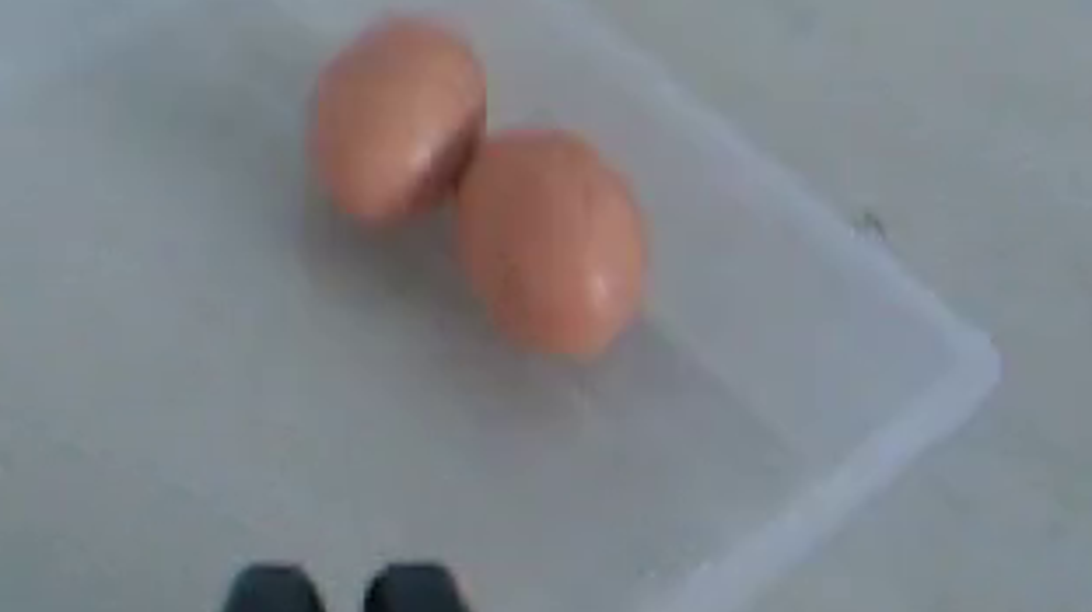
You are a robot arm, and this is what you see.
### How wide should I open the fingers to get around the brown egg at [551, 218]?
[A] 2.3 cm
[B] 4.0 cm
B

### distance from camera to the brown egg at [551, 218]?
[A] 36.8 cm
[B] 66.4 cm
A

